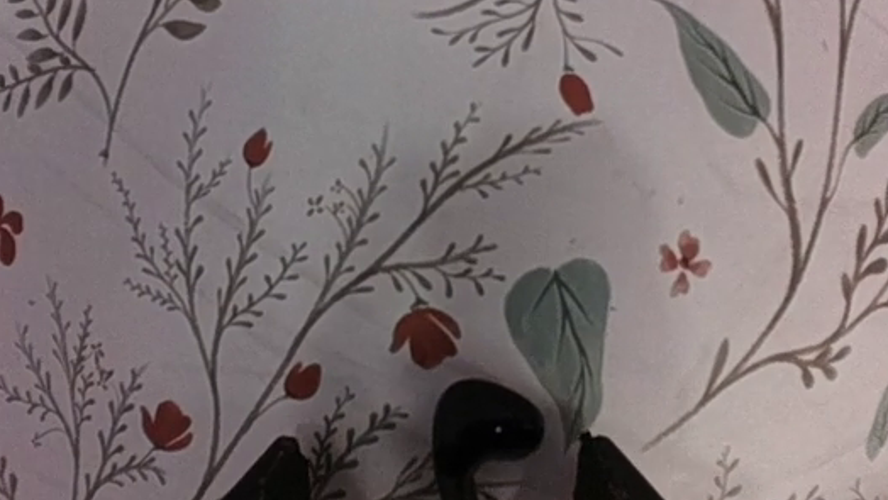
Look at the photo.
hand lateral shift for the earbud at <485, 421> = 0.7 cm right
